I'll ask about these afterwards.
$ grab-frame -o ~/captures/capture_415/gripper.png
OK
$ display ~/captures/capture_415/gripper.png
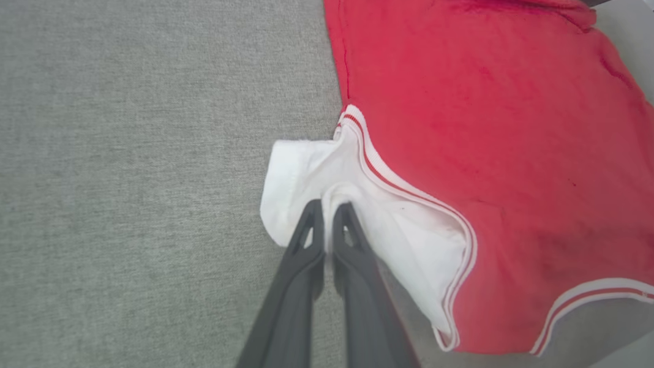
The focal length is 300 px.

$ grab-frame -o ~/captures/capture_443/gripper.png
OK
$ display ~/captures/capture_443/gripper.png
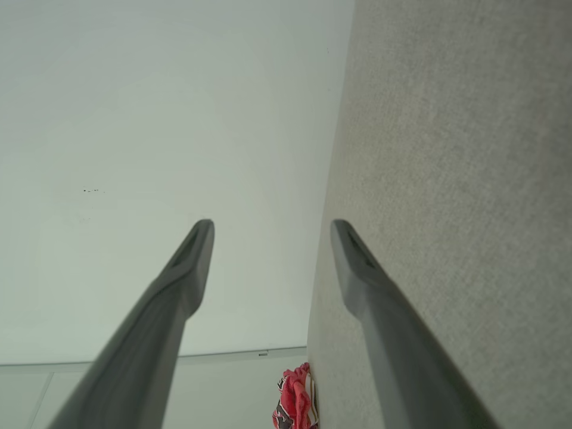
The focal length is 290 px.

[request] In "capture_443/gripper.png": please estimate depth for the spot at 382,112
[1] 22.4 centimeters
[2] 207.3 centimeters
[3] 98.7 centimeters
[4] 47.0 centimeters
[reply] [1]
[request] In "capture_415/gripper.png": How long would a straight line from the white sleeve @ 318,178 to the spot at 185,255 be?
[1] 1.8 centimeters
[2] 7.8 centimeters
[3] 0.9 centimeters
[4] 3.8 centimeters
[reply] [2]
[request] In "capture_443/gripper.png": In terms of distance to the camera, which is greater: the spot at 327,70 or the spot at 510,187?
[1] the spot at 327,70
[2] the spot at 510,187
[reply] [1]
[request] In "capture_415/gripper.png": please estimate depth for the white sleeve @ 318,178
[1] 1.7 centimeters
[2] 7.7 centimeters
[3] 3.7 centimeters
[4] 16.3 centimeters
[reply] [4]
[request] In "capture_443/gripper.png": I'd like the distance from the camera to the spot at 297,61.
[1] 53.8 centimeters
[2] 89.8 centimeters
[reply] [1]
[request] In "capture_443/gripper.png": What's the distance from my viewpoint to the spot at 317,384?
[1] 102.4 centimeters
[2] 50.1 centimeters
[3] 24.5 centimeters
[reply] [2]
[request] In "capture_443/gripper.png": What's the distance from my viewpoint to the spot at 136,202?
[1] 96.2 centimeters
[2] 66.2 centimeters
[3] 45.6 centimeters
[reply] [2]
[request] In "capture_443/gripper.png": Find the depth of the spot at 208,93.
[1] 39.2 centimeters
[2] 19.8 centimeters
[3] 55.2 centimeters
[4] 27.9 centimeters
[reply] [3]
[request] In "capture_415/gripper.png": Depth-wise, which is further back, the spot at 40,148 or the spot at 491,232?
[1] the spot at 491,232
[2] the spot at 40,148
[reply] [1]
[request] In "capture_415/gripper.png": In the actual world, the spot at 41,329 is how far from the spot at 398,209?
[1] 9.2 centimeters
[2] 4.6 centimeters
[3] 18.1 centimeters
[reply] [3]
